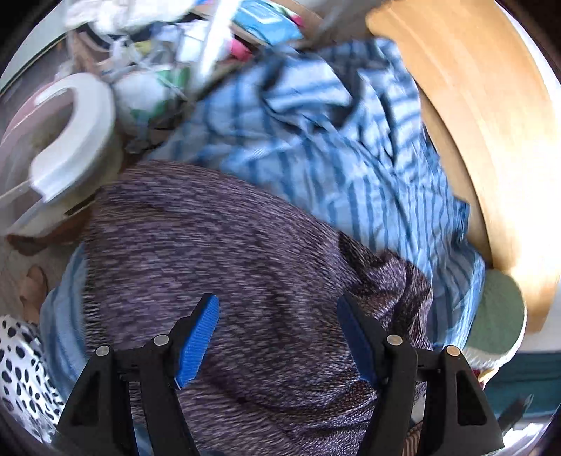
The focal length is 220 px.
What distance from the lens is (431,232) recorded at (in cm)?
39.5

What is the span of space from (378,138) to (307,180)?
145mm

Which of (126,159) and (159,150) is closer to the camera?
(159,150)

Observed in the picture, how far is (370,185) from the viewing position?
0.30 m

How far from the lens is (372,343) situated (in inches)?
2.70

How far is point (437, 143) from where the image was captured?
1.277 feet

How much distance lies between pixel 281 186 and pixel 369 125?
16.5 centimetres

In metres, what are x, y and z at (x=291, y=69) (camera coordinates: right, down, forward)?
(0.015, -0.220, 0.216)

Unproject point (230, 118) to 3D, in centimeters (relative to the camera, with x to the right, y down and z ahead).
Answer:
(-6.1, -15.3, 23.5)

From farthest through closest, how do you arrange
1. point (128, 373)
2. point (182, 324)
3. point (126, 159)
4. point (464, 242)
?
point (464, 242) → point (126, 159) → point (182, 324) → point (128, 373)

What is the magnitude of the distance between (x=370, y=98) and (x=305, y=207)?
0.20 meters

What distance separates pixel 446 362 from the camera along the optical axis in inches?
2.02

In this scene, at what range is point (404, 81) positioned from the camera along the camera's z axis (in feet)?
0.91

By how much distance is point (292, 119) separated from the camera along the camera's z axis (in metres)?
0.24

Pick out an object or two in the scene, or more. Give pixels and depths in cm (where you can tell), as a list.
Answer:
- dark purple-and-white speckled knit garment [224,252]
- blue striped cloth [333,147]: 25.9 cm
- white curved seat [70,140]

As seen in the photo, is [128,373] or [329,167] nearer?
[128,373]

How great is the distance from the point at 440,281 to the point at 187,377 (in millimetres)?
551

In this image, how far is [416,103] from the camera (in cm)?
29.0
